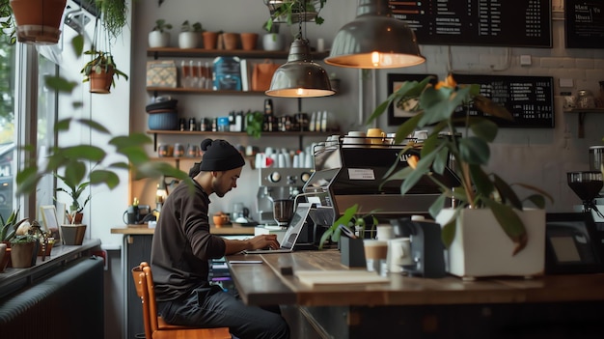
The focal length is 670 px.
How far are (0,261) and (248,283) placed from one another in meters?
1.49

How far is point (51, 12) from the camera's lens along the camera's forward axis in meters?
2.57

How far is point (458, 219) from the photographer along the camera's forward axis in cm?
192

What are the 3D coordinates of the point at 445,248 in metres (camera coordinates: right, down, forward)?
(0.43, 0.24, 2.00)

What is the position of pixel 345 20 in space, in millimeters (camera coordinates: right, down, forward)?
(426, -1442, 6488)

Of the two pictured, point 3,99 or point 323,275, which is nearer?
point 323,275

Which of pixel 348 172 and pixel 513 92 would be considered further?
pixel 513 92

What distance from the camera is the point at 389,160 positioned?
348 centimetres

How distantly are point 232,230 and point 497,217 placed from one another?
362 centimetres

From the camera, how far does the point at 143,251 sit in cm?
530

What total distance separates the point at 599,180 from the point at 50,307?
285 cm

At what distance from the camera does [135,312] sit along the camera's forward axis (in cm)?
521

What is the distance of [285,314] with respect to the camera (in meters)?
3.55

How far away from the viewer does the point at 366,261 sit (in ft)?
7.36

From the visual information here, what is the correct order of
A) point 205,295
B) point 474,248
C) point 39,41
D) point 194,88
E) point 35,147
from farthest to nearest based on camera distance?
point 194,88 → point 205,295 → point 39,41 → point 474,248 → point 35,147

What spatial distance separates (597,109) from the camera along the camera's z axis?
20.2 feet

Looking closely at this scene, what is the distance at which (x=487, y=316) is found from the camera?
6.27 feet

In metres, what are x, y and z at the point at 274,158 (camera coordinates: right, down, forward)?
(-0.25, -0.10, 6.01)

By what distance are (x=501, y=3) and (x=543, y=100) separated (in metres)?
0.98

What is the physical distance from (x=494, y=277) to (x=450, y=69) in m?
4.37

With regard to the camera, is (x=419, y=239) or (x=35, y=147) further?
(x=419, y=239)

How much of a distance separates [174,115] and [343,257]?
3.96 metres

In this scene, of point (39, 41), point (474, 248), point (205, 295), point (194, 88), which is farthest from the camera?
point (194, 88)
